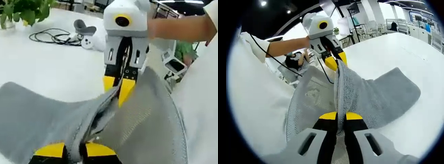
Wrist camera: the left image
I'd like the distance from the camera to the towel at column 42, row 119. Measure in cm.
roughly 26.9 centimetres
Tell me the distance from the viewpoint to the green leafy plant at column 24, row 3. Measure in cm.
roughly 48.3 centimetres
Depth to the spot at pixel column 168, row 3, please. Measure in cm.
roughly 550.8 centimetres
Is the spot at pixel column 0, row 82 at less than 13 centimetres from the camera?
no
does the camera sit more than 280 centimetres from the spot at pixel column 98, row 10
yes
